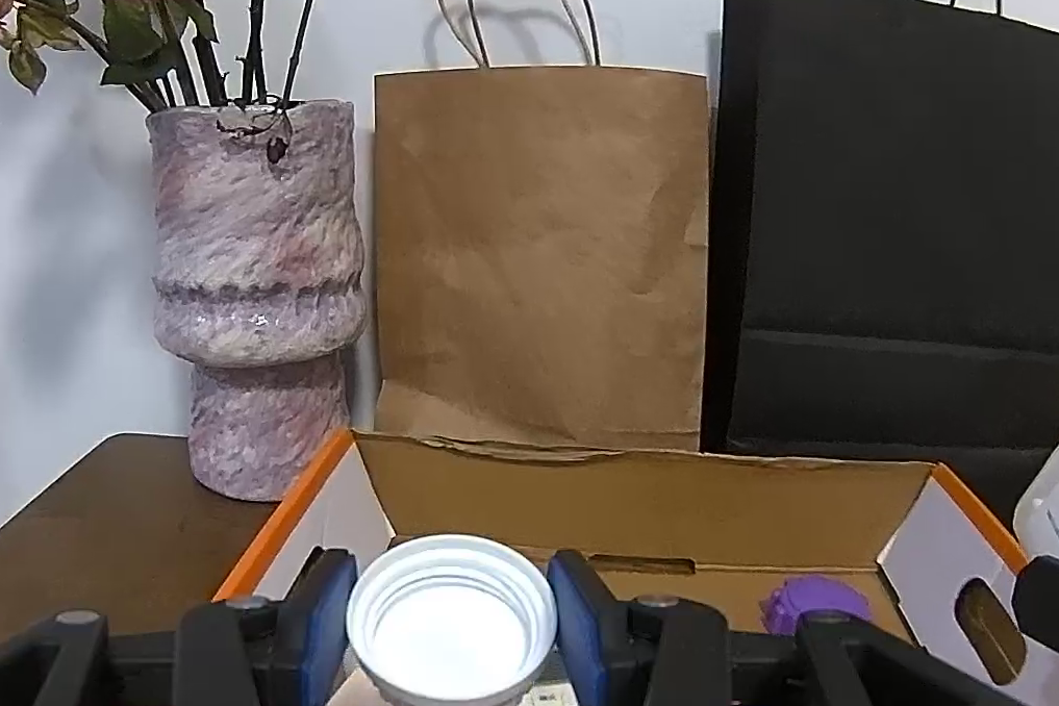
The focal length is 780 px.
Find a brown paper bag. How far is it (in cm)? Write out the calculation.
Position in the image: (544, 251)
Endpoints: (375, 186), (707, 193)
Size in the image = √((707 - 375)² + (193 - 186)²) = 332 px
True size ≈ 20.4 cm
Depth = focal length × true size / size in the image = 780 × 20.4 / 332 = 47.9 cm
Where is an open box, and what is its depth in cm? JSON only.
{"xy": [643, 506], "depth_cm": 39.8}
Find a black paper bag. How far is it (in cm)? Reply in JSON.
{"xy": [918, 215], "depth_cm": 37.1}
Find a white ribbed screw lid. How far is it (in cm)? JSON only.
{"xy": [452, 628], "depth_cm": 13.3}
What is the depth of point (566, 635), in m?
0.125
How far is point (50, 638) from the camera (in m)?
0.086
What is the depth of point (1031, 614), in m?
0.130
